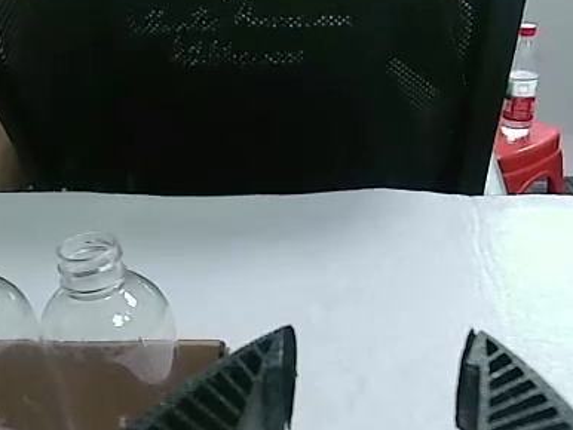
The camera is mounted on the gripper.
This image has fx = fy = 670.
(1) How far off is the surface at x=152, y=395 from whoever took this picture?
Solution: 24.9 cm
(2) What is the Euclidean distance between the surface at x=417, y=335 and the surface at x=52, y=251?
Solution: 24.7 cm
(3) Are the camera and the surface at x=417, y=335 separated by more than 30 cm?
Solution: Yes
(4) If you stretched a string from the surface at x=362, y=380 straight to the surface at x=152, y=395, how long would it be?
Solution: 11.9 cm
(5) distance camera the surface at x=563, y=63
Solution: 205.0 cm
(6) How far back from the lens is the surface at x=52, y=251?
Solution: 45.2 cm
